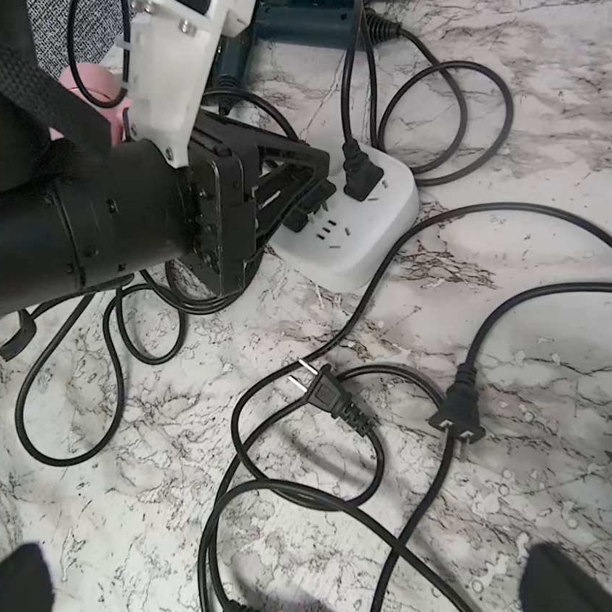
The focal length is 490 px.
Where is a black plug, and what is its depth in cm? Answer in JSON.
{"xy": [328, 397], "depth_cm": 30.6}
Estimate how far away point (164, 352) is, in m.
0.394
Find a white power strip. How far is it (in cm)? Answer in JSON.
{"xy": [338, 248], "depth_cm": 34.1}
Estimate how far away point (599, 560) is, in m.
0.240
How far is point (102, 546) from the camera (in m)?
0.340
